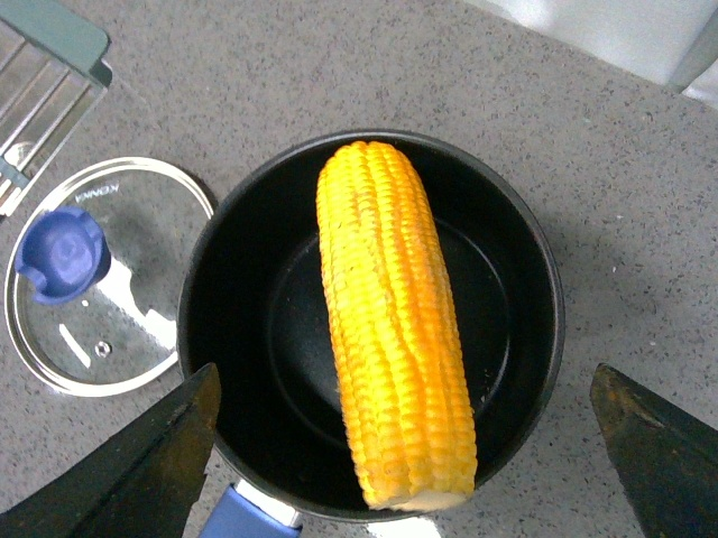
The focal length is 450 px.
Measured from the camera, the pot is twenty-seven centimetres away.
The corn appears at a camera distance of fifteen centimetres.
In reality, the corn is five centimetres wide.
The segment joining the corn @ <407, 414> and the pot @ <252, 311> has a length of fifteen centimetres.
Measured along its longest side, the corn is about fifteen centimetres.
